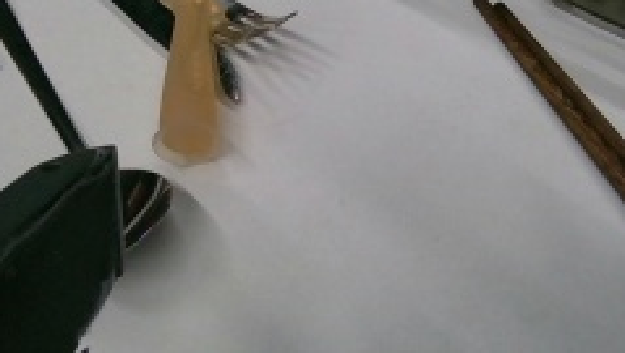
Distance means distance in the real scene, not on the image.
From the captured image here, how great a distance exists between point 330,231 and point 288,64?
7.3cm

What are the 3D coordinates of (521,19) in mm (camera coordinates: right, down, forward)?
(78, -58, 205)

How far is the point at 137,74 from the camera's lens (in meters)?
0.213

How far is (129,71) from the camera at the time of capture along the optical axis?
0.215 m

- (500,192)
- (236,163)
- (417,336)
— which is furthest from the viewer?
(236,163)

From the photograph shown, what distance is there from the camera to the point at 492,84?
0.188m

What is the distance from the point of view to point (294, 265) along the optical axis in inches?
6.24

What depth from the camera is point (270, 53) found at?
21.2cm

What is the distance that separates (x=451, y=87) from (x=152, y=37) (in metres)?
0.117

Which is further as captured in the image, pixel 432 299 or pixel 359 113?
pixel 359 113

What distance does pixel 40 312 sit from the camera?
6.8cm

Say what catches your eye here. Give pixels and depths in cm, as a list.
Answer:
- black-handled metal spoon (30, 69): 22.3 cm
- small amber spoon (192, 58): 19.2 cm

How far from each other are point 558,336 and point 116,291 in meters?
0.115

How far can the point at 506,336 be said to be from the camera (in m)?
0.139

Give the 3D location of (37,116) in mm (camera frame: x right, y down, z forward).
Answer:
(-100, -22, 206)

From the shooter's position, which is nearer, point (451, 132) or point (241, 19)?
point (451, 132)

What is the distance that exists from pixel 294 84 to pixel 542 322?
11.0cm

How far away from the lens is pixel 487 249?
0.502 ft
